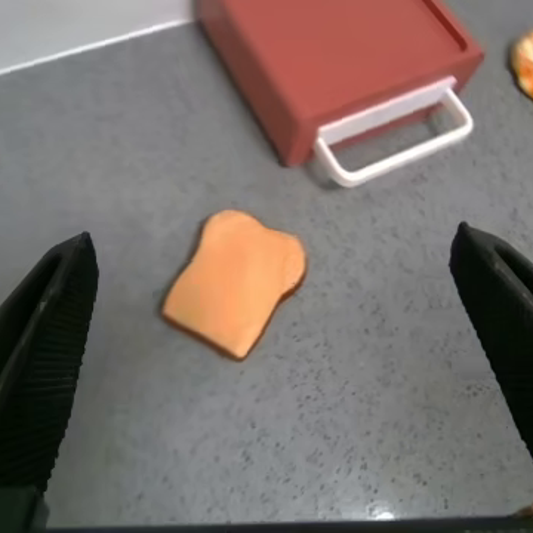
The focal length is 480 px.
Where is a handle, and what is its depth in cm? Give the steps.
Pixel: (436, 94)
Endpoints: (380, 104), (405, 164)
Apparent span = sqrt((405 - 380)**2 + (164 - 104)**2) = 65 px
Real span ~ 5.9 cm
Distance from the camera = focal length * real span / apparent span = 480 * 5.9 / 65 = 43.6 cm
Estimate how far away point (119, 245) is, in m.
0.428
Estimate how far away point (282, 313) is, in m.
0.413
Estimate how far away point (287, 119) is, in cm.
41.1
